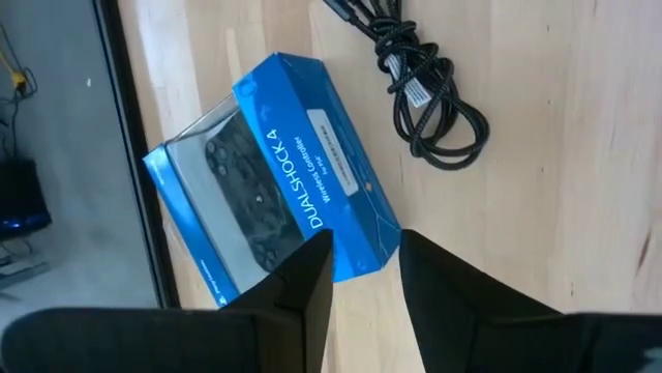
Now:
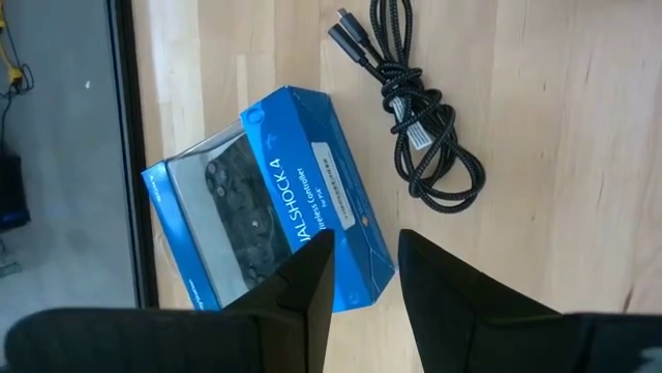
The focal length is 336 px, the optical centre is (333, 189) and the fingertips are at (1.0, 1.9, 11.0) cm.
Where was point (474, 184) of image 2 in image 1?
[478, 139]
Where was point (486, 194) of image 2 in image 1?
[491, 148]
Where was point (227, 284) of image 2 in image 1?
[236, 260]
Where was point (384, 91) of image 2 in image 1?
[377, 50]
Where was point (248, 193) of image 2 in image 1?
[249, 168]
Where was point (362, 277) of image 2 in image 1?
[369, 242]
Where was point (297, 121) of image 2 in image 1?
[290, 89]
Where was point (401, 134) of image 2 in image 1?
[399, 92]
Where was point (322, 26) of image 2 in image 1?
out of view
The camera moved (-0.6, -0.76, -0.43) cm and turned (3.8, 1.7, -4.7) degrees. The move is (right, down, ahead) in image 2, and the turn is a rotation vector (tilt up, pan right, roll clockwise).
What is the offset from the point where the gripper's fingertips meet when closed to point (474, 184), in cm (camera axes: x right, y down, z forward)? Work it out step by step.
Same point in image 1: (478, 139)
Lens distortion: small
Without the rotation = (478, 139) rotated by (-3.8, -1.7, 4.7) degrees = (468, 173)
Disparity in y = 173 - 184 = -11 px
Pixels from centre = 173 - 189 = -16 px
Depth = (focal length * move down - pixels from centre * move ahead) / disparity = (336 * (-0.76) - (-16) * (-0.43)) / (-11) = (-255.36 - 6.88) / (-11) = -262.24 / (-11) = 23.8 cm
Right of the camera = (x - centre x) * depth / focal length = (474 - 333) * 23.8 / 336 = 10.0 cm
Down from the camera = (y - centre y) * depth / focal length = (184 - 189) * 23.8 / 336 = -0.4 cm
Offset = (right, down, depth) - fingertips = (10.0, -0.4, 23.8) - (1.0, 1.9, 11.0) = (9.0, -2.3, 12.8) cm
Is that point where the fingertips would close? no
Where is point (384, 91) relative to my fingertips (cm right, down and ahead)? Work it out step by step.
Same point in image 1: (377, 50)
Lens distortion: small
Without the rotation = (377, 50) rotated by (-3.8, -1.7, 4.7) degrees = (376, 79)
Disparity in y = 79 - 91 = -12 px
Pixels from centre = 79 - 189 = -110 px
Depth = (focal length * move down - pixels from centre * move ahead) / disparity = (336 * (-0.76) - (-110) * (-0.43)) / (-12) = (-255.36 - 47.3) / (-12) = -302.66 / (-12) = 25.2 cm
Right of the camera = (x - centre x) * depth / focal length = (384 - 333) * 25.2 / 336 = 3.8 cm
Down from the camera = (y - centre y) * depth / focal length = (91 - 189) * 25.2 / 336 = -7.3 cm
Offset = (right, down, depth) - fingertips = (3.8, -7.3, 25.2) - (1.0, 1.9, 11.0) = (2.8, -9.2, 14.2) cm
Is that point where the fingertips would close? no
